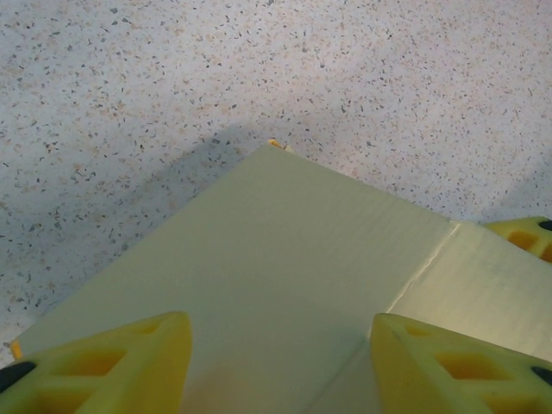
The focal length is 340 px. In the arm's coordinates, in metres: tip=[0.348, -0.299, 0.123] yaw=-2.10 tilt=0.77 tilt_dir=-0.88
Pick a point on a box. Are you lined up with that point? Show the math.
Box: pixel (282, 260)
Going straight down, the gripper lands at: (263, 323)
Gap right in the picture: about 0.010 m
Gap up in the picture: about 0.022 m
Picture right, in the arm's axes = (cos(yaw), sin(yaw)) = (cos(-2.10), sin(-2.10)) = (-0.505, -0.863)
Picture up, in the arm's axes = (-sin(yaw), cos(yaw)) = (0.863, -0.505)
Move = gap right * picture right + gap up * picture up = 0.010 * (-0.505, -0.863) + 0.022 * (0.863, -0.505) = (0.014, -0.020) m
Target = tip + move = (0.348, -0.299) + (0.014, -0.020) = (0.362, -0.319) m
Length of the move = sqrt(0.014^2 + (-0.020)^2) = 0.024 m
Lined up (within 0.02 m)? 0.024 >= 0.02, so no
